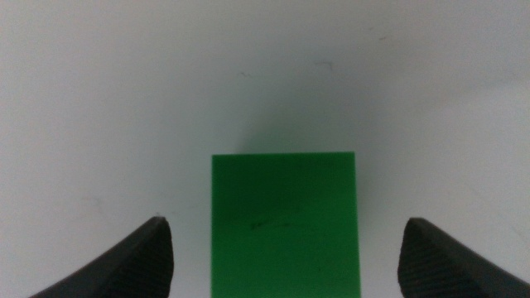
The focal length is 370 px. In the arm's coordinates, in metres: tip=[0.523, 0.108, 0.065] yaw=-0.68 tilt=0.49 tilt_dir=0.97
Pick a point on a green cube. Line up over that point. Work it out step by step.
Green cube: pixel (285, 223)
Going straight down, the gripper lands at: (285, 243)
Error right in the image: about 0.000 m
Error up in the image: about 0.006 m
Image right, in the arm's axes = (cos(yaw), sin(yaw)) = (cos(-0.68), sin(-0.68)) = (0.778, -0.629)
Image up, in the arm's axes = (-sin(yaw), cos(yaw)) = (0.629, 0.778)
Move = error right * image right + error up * image up = 0.000 * (0.778, -0.629) + 0.006 * (0.629, 0.778) = (0.004, 0.005) m
New position = tip + move = (0.523, 0.108) + (0.004, 0.005) = (0.527, 0.113) m
Distance to move = sqrt(0.004^2 + 0.005^2) = 0.006 m
Lined up already (within 0.02 m)? 0.006 < 0.02, so yes
